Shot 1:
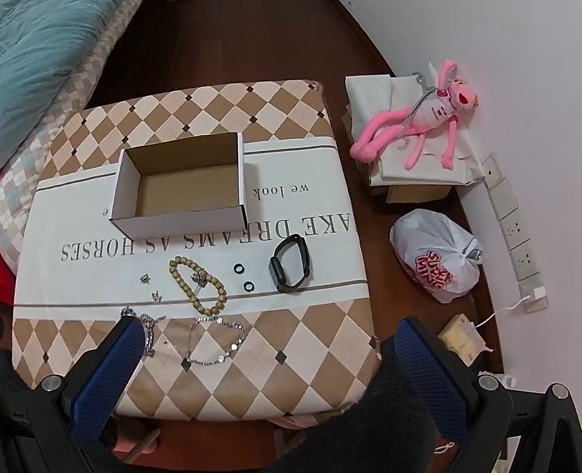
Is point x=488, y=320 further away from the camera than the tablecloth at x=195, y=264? yes
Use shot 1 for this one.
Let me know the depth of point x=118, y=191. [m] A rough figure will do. 0.36
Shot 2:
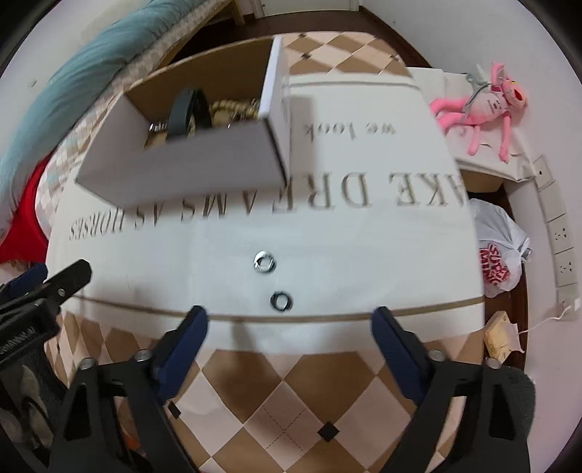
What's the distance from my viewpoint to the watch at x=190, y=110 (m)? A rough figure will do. 0.14
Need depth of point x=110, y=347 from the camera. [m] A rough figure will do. 0.15
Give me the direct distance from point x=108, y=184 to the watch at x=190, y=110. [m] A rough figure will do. 0.09
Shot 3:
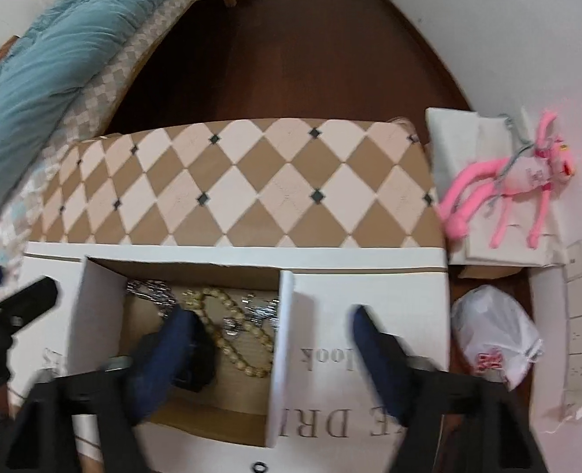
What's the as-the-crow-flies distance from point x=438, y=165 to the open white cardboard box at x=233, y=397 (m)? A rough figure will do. 0.66
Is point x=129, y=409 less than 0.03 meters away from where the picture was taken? no
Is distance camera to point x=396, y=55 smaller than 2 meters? yes
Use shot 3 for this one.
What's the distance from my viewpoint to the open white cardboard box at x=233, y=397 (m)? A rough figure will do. 0.20
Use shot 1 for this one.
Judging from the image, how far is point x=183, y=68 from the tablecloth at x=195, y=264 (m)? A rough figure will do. 1.23
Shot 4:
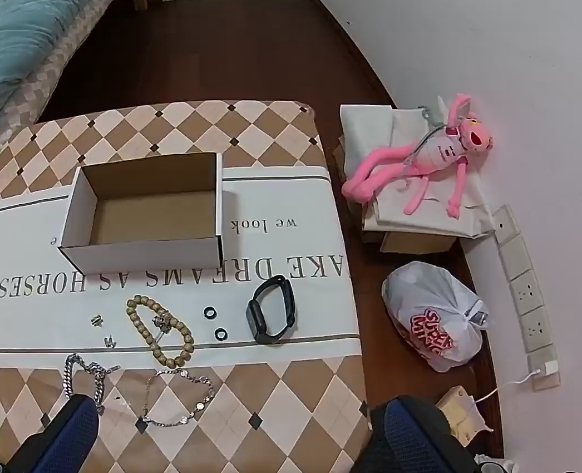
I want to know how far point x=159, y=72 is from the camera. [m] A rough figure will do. 1.32
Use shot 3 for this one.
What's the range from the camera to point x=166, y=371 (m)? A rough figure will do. 0.08
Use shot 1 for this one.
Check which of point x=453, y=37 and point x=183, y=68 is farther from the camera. point x=183, y=68
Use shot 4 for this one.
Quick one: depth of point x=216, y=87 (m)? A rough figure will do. 1.29
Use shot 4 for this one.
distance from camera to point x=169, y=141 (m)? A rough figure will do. 0.49
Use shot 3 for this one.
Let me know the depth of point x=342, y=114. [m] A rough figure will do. 0.90
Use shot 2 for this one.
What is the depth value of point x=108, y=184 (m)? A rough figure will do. 0.13
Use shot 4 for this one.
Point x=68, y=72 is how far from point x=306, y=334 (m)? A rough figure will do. 1.72
